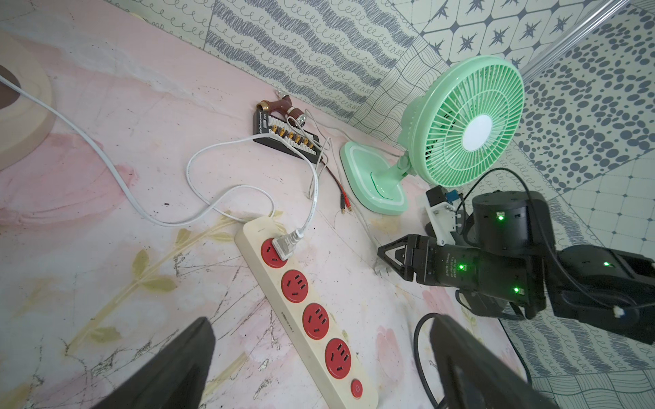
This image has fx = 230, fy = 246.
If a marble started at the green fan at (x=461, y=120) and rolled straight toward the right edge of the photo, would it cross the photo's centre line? no
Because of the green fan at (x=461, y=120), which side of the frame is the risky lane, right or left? right
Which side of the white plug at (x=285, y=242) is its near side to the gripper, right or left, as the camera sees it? right
